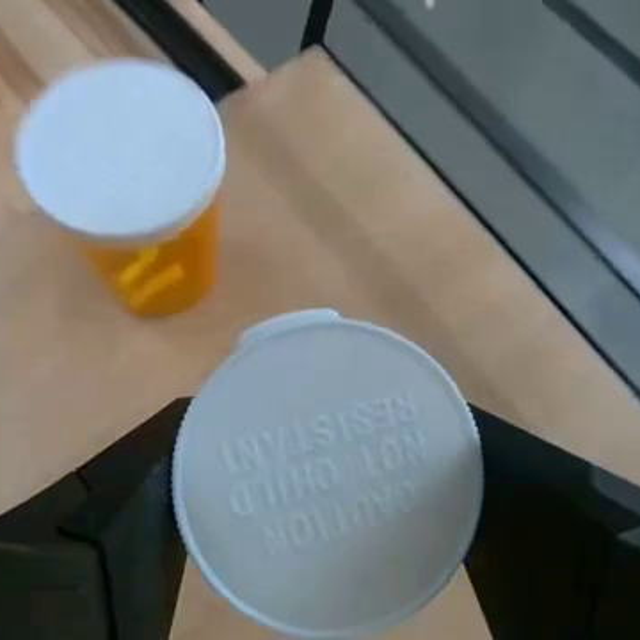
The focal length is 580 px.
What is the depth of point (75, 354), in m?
0.174
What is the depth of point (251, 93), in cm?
20.2
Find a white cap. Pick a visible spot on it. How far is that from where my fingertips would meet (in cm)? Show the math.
Where the fingertips would meet: at (325, 419), depth ≈ 10.9 cm
White cap: at (331, 456), depth ≈ 8.0 cm
Forward = object depth − fingertip depth = 8.0 − 10.9 = -2.9 cm
Right of the fingertips ≈ -0.2 cm
Down from the fingertips ≈ 0.0 cm
Distance = √(forward² + right² + down²) = √((-2.9)² + (-0.2)² + 0.0²) = 2.9 cm
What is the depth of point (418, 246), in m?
0.191
